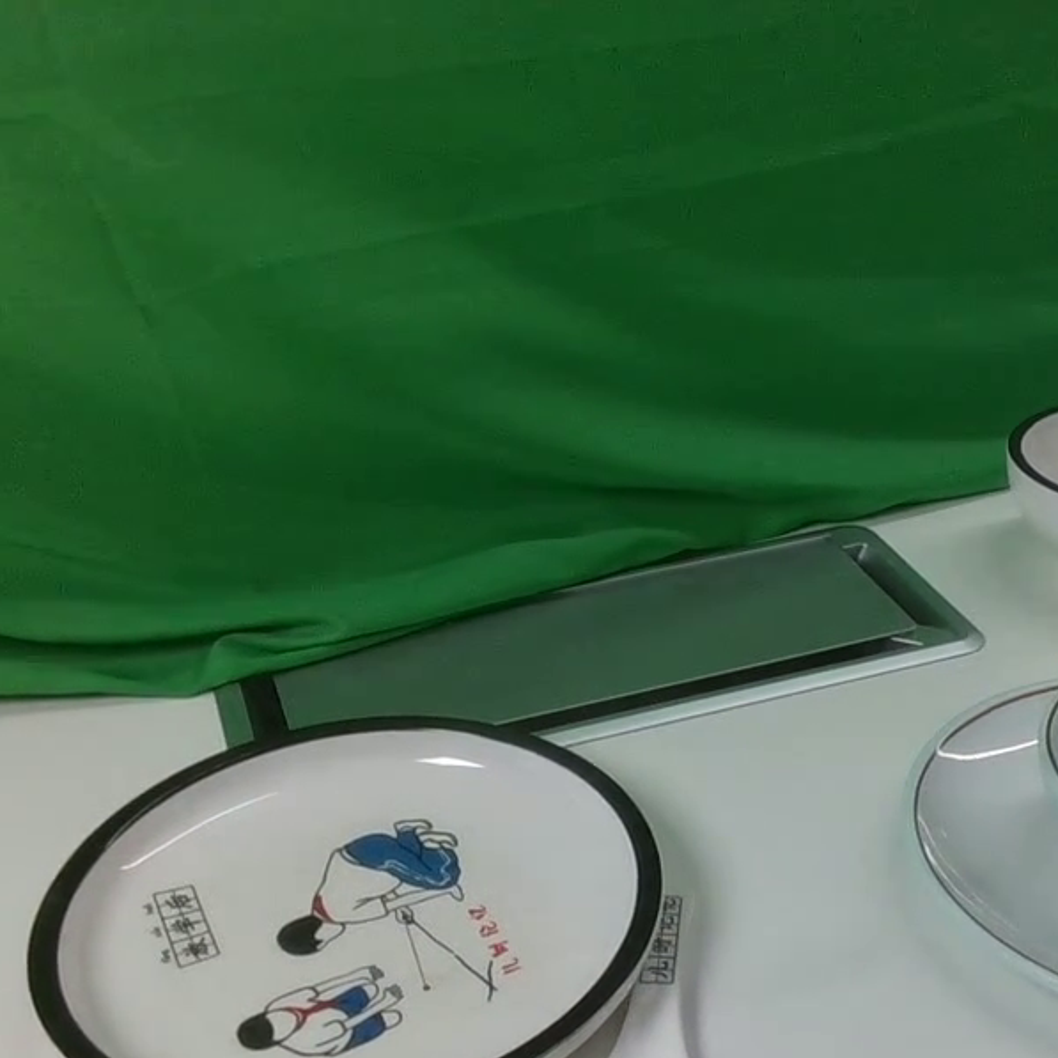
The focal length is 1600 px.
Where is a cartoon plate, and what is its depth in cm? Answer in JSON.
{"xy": [341, 936], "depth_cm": 50.4}
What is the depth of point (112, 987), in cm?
48.1
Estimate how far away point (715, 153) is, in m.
0.653
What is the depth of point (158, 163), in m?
0.575
